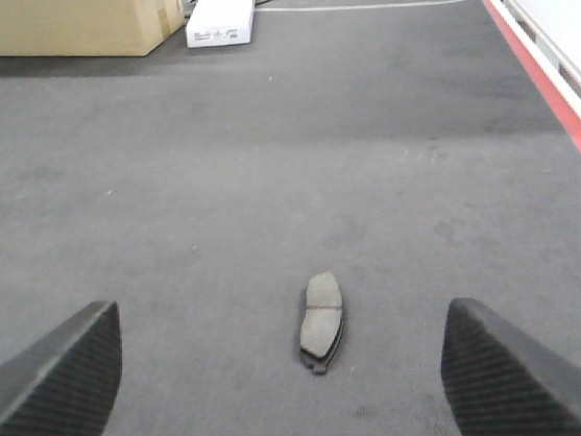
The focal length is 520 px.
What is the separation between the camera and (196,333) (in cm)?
47.8

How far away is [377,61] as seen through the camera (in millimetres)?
1016

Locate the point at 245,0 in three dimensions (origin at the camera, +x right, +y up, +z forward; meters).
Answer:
(-0.111, 0.540, 1.272)

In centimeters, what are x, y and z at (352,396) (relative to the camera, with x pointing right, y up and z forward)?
(4.9, -14.3, 41.7)

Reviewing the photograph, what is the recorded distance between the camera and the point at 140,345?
47.1 centimetres

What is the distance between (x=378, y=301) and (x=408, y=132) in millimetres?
353

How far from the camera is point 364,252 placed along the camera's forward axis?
55.4cm

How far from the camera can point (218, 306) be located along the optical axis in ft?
1.653

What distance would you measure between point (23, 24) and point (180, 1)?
0.369 metres

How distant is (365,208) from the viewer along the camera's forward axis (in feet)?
2.031

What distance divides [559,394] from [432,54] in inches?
40.75

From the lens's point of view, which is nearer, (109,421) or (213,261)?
(109,421)

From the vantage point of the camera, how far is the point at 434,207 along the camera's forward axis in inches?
24.13

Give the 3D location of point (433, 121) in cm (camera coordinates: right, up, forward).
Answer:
(21.9, 14.9, 79.3)

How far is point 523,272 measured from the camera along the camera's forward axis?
20.35 inches

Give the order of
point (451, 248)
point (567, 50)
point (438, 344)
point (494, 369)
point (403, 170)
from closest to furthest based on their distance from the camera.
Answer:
1. point (494, 369)
2. point (438, 344)
3. point (451, 248)
4. point (403, 170)
5. point (567, 50)

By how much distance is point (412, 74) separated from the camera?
94.6 centimetres

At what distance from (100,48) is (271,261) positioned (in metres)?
0.821

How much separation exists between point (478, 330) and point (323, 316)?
0.385 metres

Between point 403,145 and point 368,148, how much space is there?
0.161 feet

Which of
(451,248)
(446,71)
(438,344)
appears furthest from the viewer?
(446,71)

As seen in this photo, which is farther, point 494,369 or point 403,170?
point 403,170
